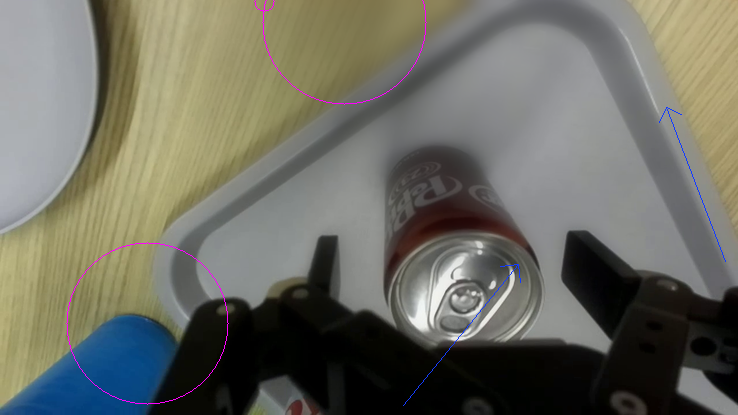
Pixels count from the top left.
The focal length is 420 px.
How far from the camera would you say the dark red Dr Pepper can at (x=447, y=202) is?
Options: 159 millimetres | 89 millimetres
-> 159 millimetres
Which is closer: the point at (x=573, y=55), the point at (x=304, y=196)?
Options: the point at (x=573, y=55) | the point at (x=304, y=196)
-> the point at (x=573, y=55)
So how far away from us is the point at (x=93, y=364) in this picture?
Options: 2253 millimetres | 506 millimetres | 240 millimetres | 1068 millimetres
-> 240 millimetres
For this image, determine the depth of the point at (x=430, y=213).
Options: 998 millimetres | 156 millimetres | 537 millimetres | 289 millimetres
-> 156 millimetres
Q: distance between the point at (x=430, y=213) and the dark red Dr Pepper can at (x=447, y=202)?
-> 8 millimetres
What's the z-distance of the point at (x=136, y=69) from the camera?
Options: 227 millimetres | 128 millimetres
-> 227 millimetres
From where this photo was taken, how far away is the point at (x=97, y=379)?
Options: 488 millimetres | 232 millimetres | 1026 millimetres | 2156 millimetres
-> 232 millimetres
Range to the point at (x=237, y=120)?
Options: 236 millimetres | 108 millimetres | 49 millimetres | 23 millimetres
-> 236 millimetres
